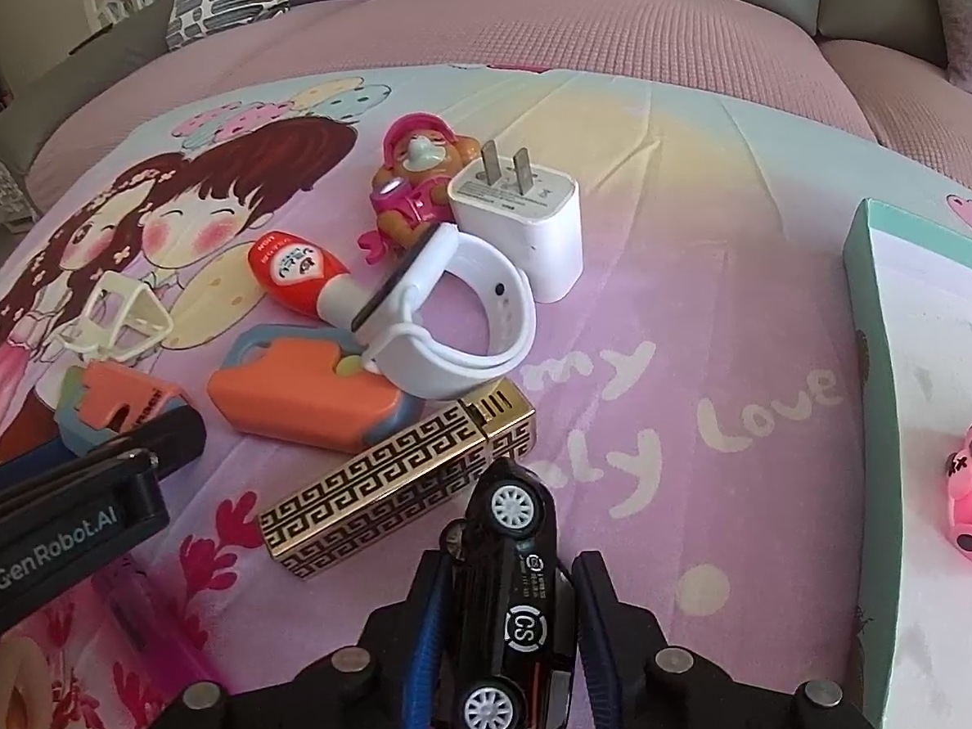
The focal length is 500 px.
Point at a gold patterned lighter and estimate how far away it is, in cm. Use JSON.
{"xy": [398, 486], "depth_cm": 12.4}
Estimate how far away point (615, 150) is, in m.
0.216
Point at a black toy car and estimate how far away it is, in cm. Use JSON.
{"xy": [514, 632], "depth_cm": 9.4}
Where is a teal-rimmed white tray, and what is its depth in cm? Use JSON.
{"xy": [864, 389], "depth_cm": 13.4}
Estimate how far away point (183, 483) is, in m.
0.149
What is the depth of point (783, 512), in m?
0.127
